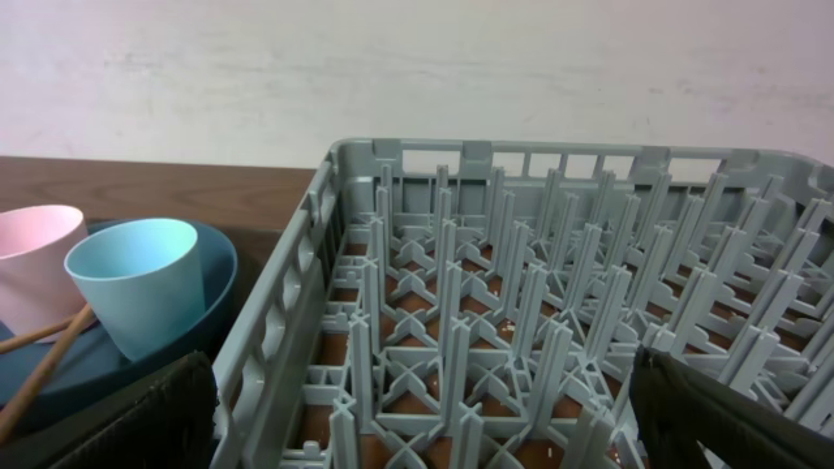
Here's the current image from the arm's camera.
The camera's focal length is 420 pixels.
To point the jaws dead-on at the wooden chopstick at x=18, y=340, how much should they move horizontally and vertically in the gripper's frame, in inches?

In the end effector's frame, pointing the fingers straight at the wooden chopstick at x=18, y=340 calls for a shift of 10.4 inches to the left and 4.4 inches down.

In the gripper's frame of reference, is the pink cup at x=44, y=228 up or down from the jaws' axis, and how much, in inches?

For the arm to point straight at the pink cup at x=44, y=228, its up/down shift in the end effector's frame is 2.1 inches down.

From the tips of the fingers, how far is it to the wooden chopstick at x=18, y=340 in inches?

The wooden chopstick at x=18, y=340 is located 12.8 inches from the end effector's fingertips.

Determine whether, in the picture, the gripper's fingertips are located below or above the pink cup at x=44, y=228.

The gripper's fingertips appear below the pink cup at x=44, y=228 in the picture.

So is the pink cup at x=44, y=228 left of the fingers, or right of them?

Relative to the gripper, the pink cup at x=44, y=228 is on the left.

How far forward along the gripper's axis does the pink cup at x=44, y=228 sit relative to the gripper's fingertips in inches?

The approach depth from the fingertips to the pink cup at x=44, y=228 is about 8.2 inches.

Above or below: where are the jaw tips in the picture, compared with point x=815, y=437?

In the picture, the jaw tips are above point x=815, y=437.

